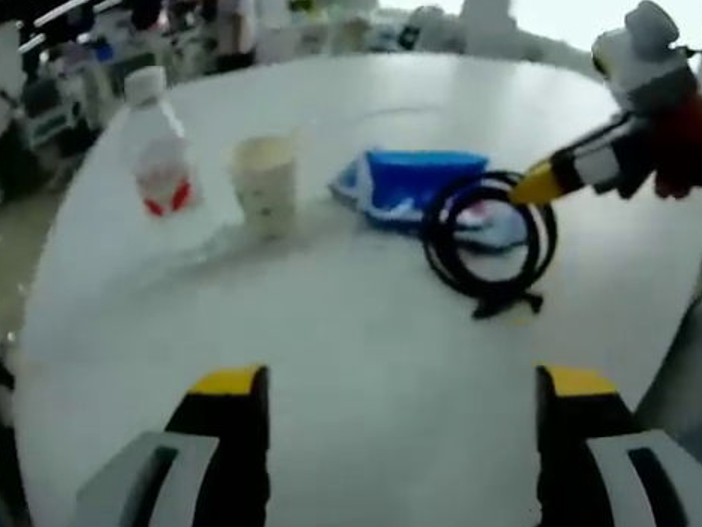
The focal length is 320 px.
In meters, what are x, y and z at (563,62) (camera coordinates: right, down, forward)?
(1.616, -1.579, 1.706)

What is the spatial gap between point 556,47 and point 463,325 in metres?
2.723

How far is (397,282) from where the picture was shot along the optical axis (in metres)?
0.257

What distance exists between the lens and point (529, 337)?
0.213 meters

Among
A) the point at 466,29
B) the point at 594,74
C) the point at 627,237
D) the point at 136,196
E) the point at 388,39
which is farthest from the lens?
the point at 388,39

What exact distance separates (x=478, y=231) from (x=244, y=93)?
638 mm

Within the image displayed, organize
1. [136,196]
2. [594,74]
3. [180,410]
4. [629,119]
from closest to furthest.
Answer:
[180,410], [629,119], [136,196], [594,74]

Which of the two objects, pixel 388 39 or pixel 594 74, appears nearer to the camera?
pixel 594 74

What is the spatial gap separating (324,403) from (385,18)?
3.508m

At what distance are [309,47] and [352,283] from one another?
294.2 centimetres

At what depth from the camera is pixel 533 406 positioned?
17.5 centimetres

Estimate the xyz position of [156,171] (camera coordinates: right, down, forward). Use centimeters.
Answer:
(-14.6, -6.2, 19.5)

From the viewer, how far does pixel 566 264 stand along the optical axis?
264 millimetres

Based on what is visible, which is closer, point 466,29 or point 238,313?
point 238,313

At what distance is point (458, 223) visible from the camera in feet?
0.939

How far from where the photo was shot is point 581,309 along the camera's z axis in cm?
22.5

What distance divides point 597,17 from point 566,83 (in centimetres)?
131.0

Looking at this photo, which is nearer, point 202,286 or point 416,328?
point 416,328

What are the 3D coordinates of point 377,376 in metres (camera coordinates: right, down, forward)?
(0.016, 0.075, 0.201)

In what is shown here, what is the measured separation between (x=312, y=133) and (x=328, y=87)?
27.4 cm

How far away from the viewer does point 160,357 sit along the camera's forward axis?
0.674ft

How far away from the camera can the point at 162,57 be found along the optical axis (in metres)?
1.422

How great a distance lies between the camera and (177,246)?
28.7 cm
